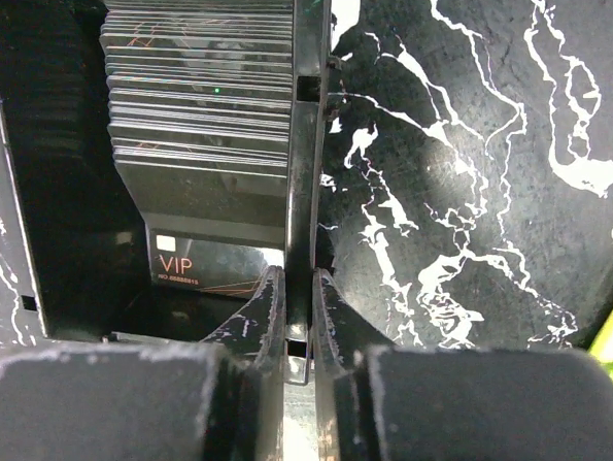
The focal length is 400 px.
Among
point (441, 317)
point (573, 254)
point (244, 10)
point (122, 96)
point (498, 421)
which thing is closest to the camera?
point (498, 421)

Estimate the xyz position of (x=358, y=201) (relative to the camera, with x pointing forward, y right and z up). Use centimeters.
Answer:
(20.4, 2.6, 1.5)

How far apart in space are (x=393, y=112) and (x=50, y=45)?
0.141 metres

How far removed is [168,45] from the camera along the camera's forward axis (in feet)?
0.519

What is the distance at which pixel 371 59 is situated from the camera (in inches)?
7.08

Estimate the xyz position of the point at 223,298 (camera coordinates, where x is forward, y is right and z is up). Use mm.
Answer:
(213, -44, -36)

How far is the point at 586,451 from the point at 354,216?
0.179m

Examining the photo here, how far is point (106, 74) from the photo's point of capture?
0.556 feet

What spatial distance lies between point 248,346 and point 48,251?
0.400 ft

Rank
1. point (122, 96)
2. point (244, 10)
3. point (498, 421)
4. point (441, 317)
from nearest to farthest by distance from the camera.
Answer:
point (498, 421)
point (244, 10)
point (122, 96)
point (441, 317)

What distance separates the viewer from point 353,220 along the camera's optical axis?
0.681 ft

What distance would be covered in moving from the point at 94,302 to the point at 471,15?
0.679ft

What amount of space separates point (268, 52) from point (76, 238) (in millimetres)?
111

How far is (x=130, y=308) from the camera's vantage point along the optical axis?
0.655 ft

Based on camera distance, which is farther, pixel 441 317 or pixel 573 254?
pixel 441 317

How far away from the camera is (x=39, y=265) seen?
0.514 ft

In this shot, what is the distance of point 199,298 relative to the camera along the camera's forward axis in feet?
0.692

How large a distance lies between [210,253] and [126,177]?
5.4cm

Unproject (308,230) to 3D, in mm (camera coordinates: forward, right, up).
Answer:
(129, 1, 0)

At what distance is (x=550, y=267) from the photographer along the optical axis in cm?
19.6

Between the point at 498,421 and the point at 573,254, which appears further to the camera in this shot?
the point at 573,254

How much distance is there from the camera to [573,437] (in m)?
0.030
